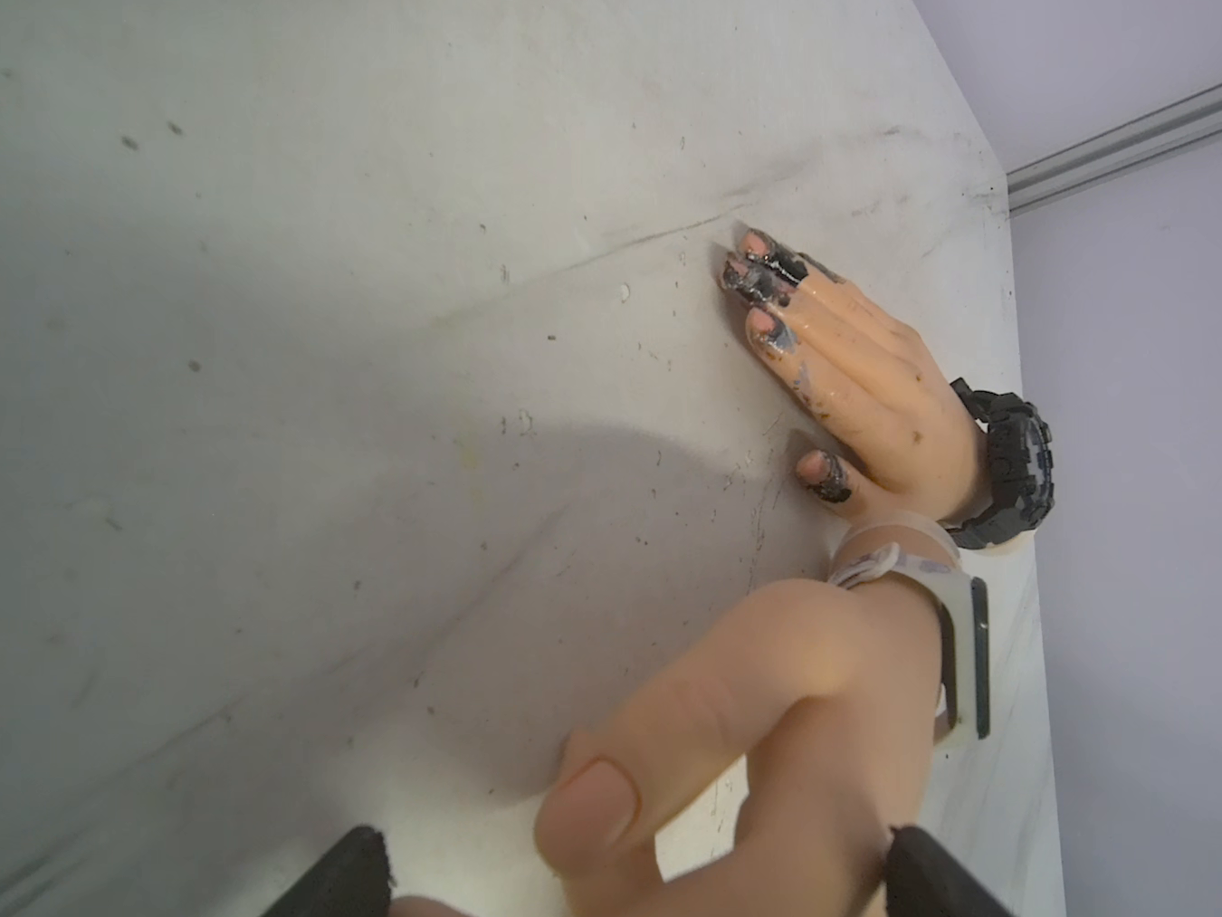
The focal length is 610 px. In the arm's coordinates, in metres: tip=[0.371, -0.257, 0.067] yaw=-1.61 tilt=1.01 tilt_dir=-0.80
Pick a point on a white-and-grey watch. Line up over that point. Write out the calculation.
White-and-grey watch: pixel (964, 658)
Where the gripper would land: (645, 861)
Gap right in the picture: about 0.112 m
Gap up in the picture: about 0.026 m
Picture right, in the arm's axes = (cos(yaw), sin(yaw)) = (cos(-1.61), sin(-1.61)) = (-0.039, -0.999)
Picture up, in the arm's axes = (-sin(yaw), cos(yaw)) = (0.999, -0.039)
Move = gap right * picture right + gap up * picture up = 0.112 * (-0.039, -0.999) + 0.026 * (0.999, -0.039) = (0.022, -0.113) m
New position = tip + move = (0.371, -0.257) + (0.022, -0.113) = (0.393, -0.370) m
Distance to move = sqrt(0.022^2 + (-0.113)^2) = 0.115 m
Lined up already (within 0.02 m)? 0.115 >= 0.02, so no
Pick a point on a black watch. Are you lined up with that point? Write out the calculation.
Black watch: pixel (1012, 470)
Where the gripper would land: (645, 861)
Gap right in the picture: about 0.233 m
Gap up in the picture: about 0.101 m
Picture right, in the arm's axes = (cos(yaw), sin(yaw)) = (cos(-1.61), sin(-1.61)) = (-0.039, -0.999)
Picture up, in the arm's axes = (-sin(yaw), cos(yaw)) = (0.999, -0.039)
Move = gap right * picture right + gap up * picture up = 0.233 * (-0.039, -0.999) + 0.101 * (0.999, -0.039) = (0.092, -0.237) m
New position = tip + move = (0.371, -0.257) + (0.092, -0.237) = (0.463, -0.494) m
Distance to move = sqrt(0.092^2 + (-0.237)^2) = 0.254 m
Lined up (within 0.02 m)? 0.254 >= 0.02, so no
